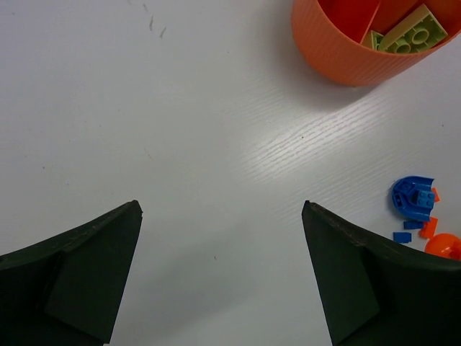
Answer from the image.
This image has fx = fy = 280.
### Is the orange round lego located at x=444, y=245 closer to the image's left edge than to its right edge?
No.

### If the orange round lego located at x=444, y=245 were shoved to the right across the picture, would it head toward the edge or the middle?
The edge.

